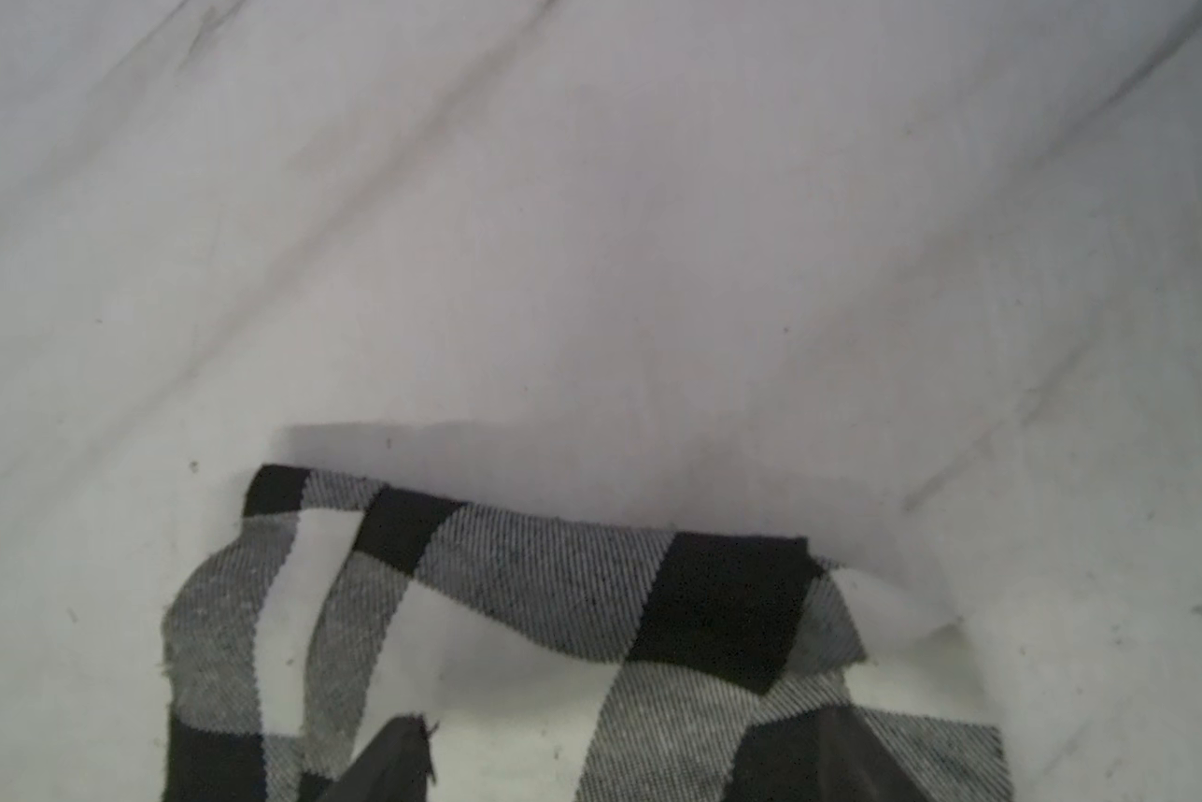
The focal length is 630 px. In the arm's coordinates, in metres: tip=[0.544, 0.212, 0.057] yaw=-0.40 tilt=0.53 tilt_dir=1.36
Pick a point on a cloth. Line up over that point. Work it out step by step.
Cloth: at (621, 669)
Spot straight below the gripper: (623, 677)
Error right in the picture ≈ 0.000 m
Error up in the picture ≈ 0.001 m
Picture right, in the arm's axes = (cos(yaw), sin(yaw)) = (cos(-0.40), sin(-0.40)) = (0.921, -0.389)
Picture up, in the arm's axes = (-sin(yaw), cos(yaw)) = (0.389, 0.921)
Move = error right × picture right + error up × picture up = 0.000 × (0.921, -0.389) + 0.001 × (0.389, 0.921) = (0.000, 0.001) m
New position = tip + move = (0.544, 0.212) + (0.000, 0.001) = (0.544, 0.213) m
Distance to move = √(0.000² + 0.001²) = 0.001 m
Lined up before moving (within 0.02 m)? 0.001 < 0.02, so yes
